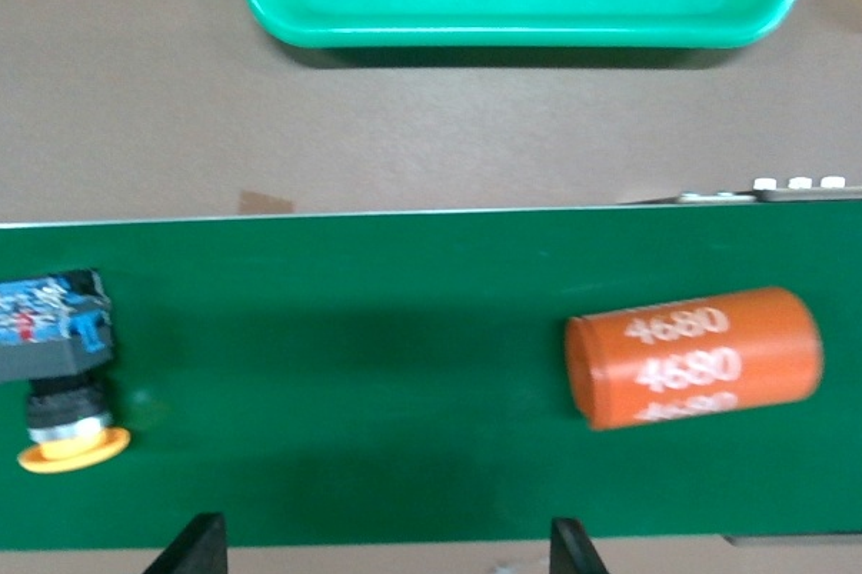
1. If someone looks at this photo as it is, which side, left or right, should they search for the yellow-capped button at (52, 364)?
(A) right (B) left
(B) left
2. If you read the photo like a line of English text, does the yellow-capped button at (52, 364) come before or after the middle?
(A) after (B) before
(B) before
